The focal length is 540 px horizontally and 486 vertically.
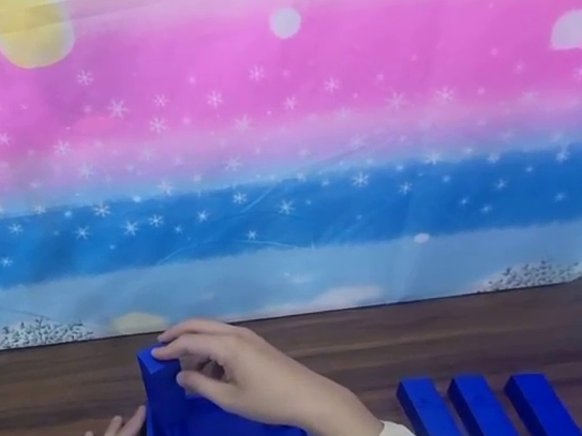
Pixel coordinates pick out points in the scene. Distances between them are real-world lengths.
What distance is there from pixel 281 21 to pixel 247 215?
0.730ft

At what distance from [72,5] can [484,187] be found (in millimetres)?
487

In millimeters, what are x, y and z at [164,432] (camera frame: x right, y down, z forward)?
(-127, 246, 530)

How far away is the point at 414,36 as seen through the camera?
1.818ft

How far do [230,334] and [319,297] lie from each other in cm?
27.5

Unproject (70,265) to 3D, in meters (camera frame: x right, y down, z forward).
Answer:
(-0.249, 0.059, 0.574)

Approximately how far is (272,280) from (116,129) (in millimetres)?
285

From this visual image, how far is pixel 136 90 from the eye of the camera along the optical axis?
49.6 centimetres

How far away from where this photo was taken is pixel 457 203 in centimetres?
67.8

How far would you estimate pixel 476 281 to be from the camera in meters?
0.766

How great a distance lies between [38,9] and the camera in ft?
1.383

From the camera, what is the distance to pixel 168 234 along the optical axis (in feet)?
1.932

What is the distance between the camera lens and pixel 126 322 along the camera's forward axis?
0.640 metres

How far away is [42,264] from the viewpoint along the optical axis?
56.1 centimetres

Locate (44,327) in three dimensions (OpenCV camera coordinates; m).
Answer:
(-0.300, 0.151, 0.608)

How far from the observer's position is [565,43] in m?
0.603
